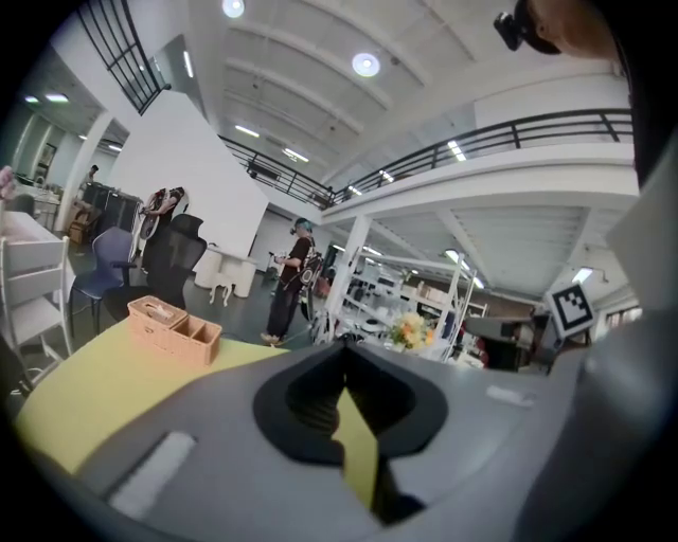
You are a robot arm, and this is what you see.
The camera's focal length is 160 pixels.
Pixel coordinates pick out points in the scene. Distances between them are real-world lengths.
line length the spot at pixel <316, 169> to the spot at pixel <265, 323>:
5.73 m.
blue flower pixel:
Not found.
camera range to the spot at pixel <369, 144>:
3.74 m.
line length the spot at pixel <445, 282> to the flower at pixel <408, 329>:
4.68 m.
